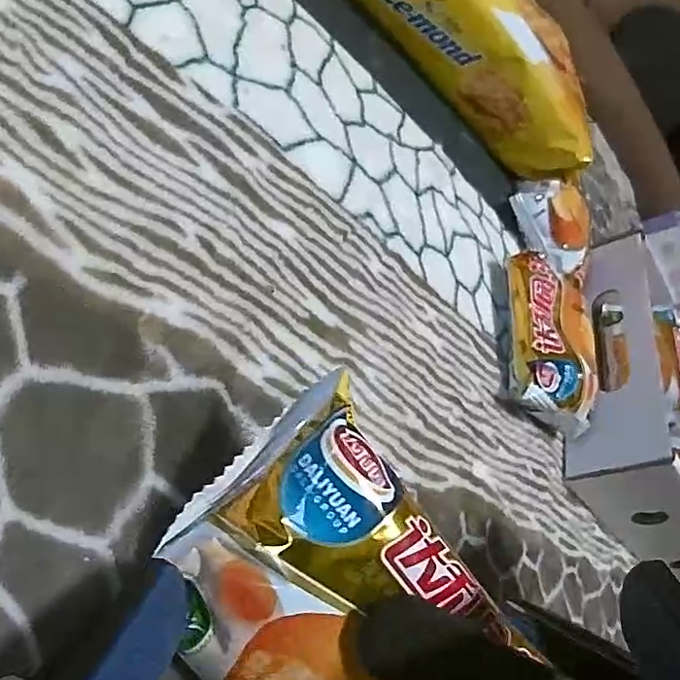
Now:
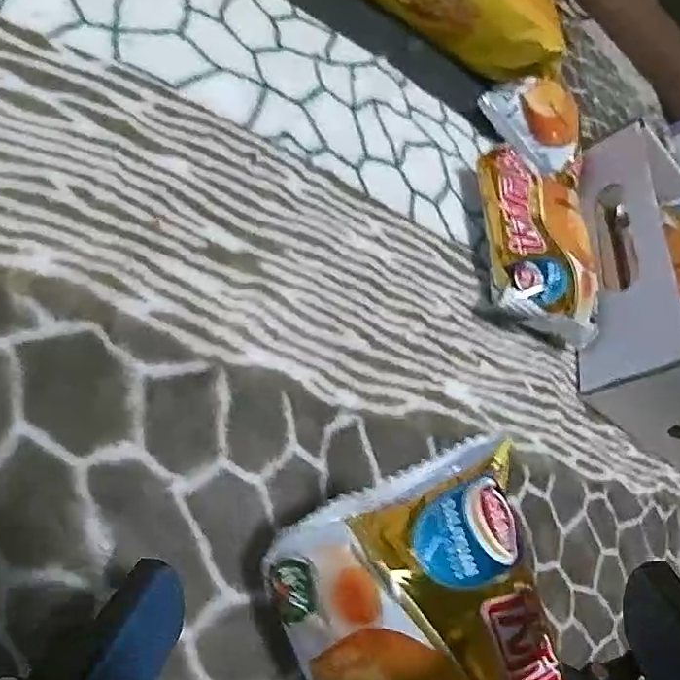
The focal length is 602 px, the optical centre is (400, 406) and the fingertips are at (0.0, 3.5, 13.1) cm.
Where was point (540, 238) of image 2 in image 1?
[560, 340]
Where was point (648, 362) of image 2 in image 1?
[633, 458]
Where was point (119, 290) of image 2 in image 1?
[240, 352]
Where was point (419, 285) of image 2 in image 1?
[458, 371]
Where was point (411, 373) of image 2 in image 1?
[450, 453]
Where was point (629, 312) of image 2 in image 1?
[617, 411]
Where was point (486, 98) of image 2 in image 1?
[518, 197]
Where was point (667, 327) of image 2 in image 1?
[653, 432]
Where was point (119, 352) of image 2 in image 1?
[239, 413]
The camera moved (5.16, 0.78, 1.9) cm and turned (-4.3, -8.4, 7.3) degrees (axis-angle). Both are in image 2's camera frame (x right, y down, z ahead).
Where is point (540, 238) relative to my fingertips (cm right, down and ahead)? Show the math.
Same point in image 1: (560, 340)
Lens distortion: small
With the camera's turn undone = (560, 340) rotated by (4.3, 8.4, -7.3) degrees = (648, 262)
Parallax in x = 648 − 540 = 108 px
Pixels from centre = 648 − 400 = 248 px
Depth = (focal length × move right − pixels from centre × move ahead) ÷ parallax = (602 × 5.16 − 248 × 1.9) ÷ 108 = (3106.32 − 471.2) ÷ 108 = 2635.12 ÷ 108 = 24.4 cm
Right of the camera ≈ 6.0 cm
Down from the camera ≈ -7.1 cm
From the fingertips = (right, down, depth) − fingertips = (6.0, -7.1, 24.4) − (0.0, 3.5, 13.1) = (6.0, -10.6, 11.3) cm
Between the fingers? no
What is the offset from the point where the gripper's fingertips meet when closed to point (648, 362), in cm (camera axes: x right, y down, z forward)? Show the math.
Same point in image 1: (633, 458)
Lens distortion: large, but it has little effect on this depth
With the camera's turn undone = (633, 458) rotated by (4.3, 8.4, -7.3) degrees = (743, 377)
Parallax in x = 743 − 648 = 95 px
Pixels from centre = 743 − 400 = 343 px
Depth = (focal length × move right − pixels from centre × move ahead) ÷ parallax = (602 × 5.16 − 343 × 1.9) ÷ 95 = (3106.32 − 651.7) ÷ 95 = 2454.62 ÷ 95 = 25.8 cm
Right of the camera ≈ 11.4 cm
Down from the camera ≈ -2.0 cm
From the fingertips = (right, down, depth) − fingertips = (11.4, -2.0, 25.8) − (0.0, 3.5, 13.1) = (11.4, -5.5, 12.7) cm
Between the fingers? no
